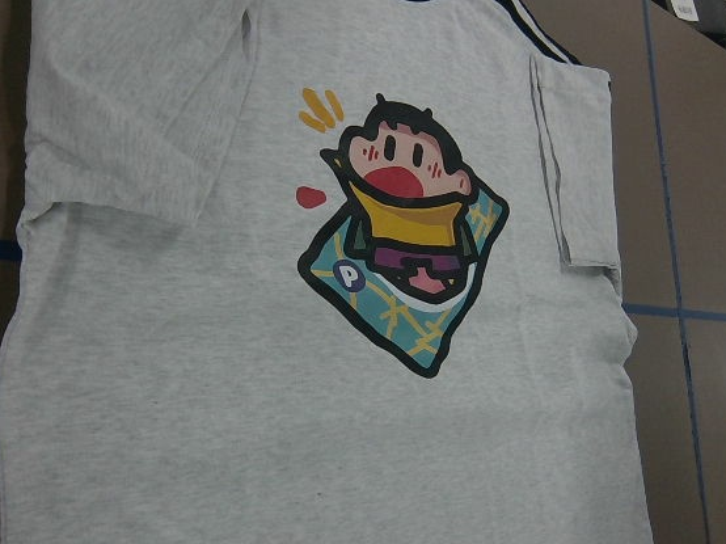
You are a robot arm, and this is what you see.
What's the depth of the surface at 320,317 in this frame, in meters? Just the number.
0.397
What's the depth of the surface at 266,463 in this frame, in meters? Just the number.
0.359
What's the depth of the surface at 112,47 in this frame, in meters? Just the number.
0.346
